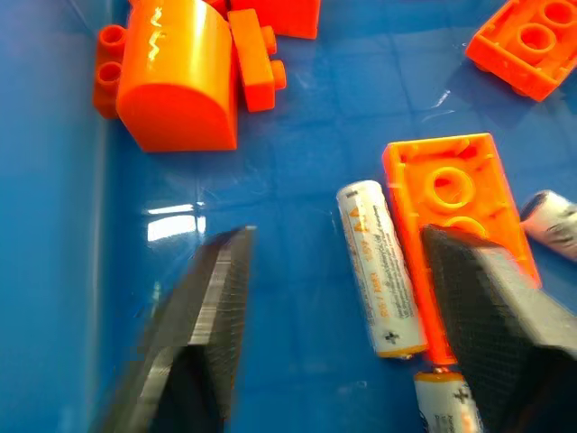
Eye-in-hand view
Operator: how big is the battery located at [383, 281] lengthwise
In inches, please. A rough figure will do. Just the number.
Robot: 2
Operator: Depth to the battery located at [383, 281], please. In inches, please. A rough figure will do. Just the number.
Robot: 4
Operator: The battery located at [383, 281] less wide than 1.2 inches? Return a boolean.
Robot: True
